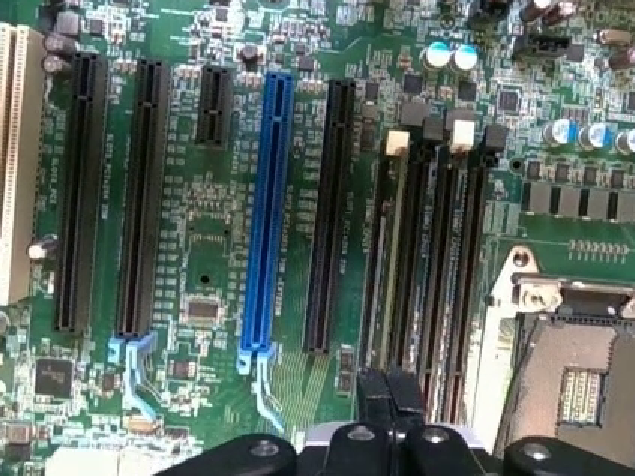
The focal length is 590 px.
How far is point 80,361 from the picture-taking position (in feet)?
0.667

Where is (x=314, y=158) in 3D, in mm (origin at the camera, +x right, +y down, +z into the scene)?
(-1, -27, 200)

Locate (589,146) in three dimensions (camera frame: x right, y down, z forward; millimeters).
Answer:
(93, -31, 197)

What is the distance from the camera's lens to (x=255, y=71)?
0.197 metres

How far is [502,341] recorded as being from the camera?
0.206 meters

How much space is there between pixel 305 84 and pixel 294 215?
0.044 meters

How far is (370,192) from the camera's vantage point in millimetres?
201

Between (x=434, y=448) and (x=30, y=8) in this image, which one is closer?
(x=434, y=448)

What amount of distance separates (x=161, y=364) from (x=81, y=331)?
0.092 feet

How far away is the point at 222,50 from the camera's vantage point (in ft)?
0.644

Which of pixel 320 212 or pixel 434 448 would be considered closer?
pixel 434 448

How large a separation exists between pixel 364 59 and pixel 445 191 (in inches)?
2.06

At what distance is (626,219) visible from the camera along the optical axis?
19.8 centimetres

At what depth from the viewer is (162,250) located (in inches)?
7.93

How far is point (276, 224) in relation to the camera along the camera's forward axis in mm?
194

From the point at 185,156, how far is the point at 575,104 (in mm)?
136
